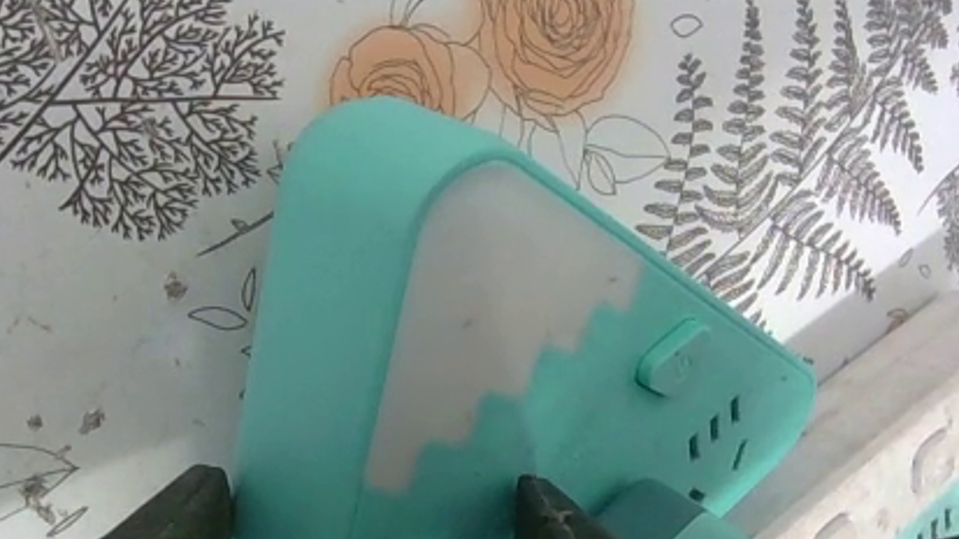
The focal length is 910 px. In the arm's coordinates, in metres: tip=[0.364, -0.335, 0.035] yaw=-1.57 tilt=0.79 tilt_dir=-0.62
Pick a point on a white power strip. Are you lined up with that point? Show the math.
White power strip: pixel (923, 444)
Spot straight below the gripper: (367, 490)
Gap right in the picture ~ 0.165 m
Gap up in the picture ~ -0.021 m, after correcting for the viewing angle (in raw pixels, the point is above the landing spot)
Picture right, in the arm's axes = (cos(yaw), sin(yaw)) = (cos(-1.57), sin(-1.57)) = (0.001, -1.000)
Picture up, in the arm's axes = (-sin(yaw), cos(yaw)) = (1.000, 0.001)
Move = gap right * picture right + gap up * picture up = 0.165 * (0.001, -1.000) + (-0.021) * (1.000, 0.001) = (-0.021, -0.165) m
Goal = tip + move = (0.364, -0.335) + (-0.021, -0.165) = (0.343, -0.500) m
Distance to move = sqrt((-0.021)**2 + (-0.165)**2) = 0.166 m
Lined up (within 0.02 m)? 0.166 >= 0.02, so no
